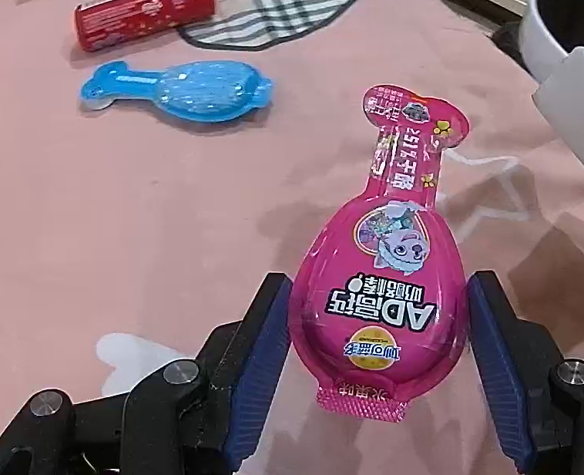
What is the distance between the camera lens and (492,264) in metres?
0.177

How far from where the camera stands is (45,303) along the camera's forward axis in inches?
6.92

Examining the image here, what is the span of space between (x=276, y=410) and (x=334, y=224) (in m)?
0.070

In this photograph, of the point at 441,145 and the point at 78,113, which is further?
the point at 78,113

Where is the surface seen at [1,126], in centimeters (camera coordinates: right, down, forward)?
(-17.0, -5.5, 23.3)

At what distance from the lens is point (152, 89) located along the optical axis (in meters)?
0.230

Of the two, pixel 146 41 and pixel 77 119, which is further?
pixel 146 41

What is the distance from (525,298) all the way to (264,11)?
22.9 cm

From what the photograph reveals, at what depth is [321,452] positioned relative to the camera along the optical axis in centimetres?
14.4

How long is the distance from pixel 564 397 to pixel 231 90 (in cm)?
19.6

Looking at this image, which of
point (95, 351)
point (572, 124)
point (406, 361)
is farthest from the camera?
point (95, 351)

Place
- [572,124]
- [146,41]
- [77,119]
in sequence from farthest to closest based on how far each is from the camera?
[146,41], [77,119], [572,124]

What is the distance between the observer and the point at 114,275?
7.18 inches

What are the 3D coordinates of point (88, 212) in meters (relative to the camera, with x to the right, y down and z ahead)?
(-0.091, -0.008, 0.199)

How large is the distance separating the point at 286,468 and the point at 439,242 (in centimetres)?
8.8

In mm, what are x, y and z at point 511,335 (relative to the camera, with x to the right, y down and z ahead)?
(42, 21, 86)

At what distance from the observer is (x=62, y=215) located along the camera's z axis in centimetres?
19.8

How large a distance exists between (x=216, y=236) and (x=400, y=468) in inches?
4.36

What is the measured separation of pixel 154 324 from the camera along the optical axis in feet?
0.561

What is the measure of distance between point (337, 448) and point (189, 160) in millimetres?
138

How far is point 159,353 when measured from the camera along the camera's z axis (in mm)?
165

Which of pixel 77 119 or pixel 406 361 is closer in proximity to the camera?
pixel 406 361

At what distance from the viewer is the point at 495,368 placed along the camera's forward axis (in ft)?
0.281
